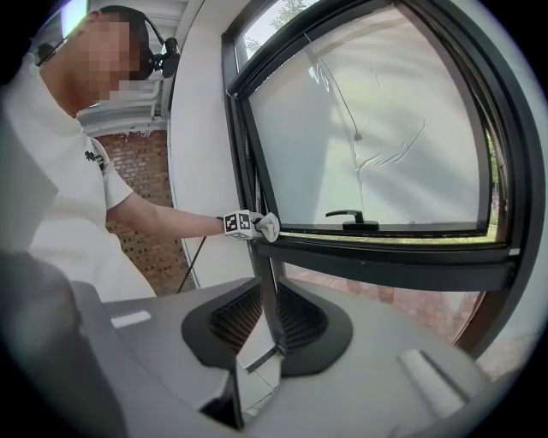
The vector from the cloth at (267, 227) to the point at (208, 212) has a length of 24.5 cm.
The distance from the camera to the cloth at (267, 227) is 46.2 cm.
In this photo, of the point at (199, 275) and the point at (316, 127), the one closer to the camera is the point at (316, 127).
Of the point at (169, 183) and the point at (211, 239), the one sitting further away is the point at (169, 183).
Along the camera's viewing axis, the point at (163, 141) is 120.7 cm out.
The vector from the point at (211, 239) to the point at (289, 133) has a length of 52.2 cm.
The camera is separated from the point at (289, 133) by 44.7 cm.
